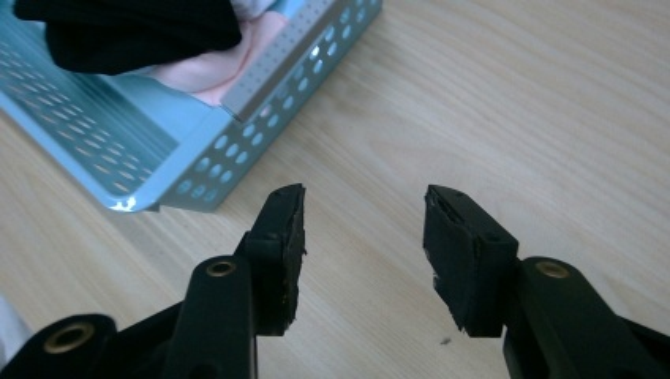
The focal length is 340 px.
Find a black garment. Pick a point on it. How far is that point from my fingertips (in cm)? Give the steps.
Where the fingertips would meet: at (361, 209), depth ≈ 11.2 cm
Black garment: at (109, 37), depth ≈ 23.0 cm
Forward = object depth - fingertip depth = 23.0 - 11.2 = 11.8 cm
Right of the fingertips ≈ -16.1 cm
Down from the fingertips ≈ -10.9 cm
Total distance = sqrt(forward^2 + right^2 + down^2) = sqrt(11.8^2 + (-16.1)^2 + (-10.9)^2) = 22.7 cm
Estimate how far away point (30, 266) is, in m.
0.24
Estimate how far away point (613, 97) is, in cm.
21.4
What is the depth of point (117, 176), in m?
0.17
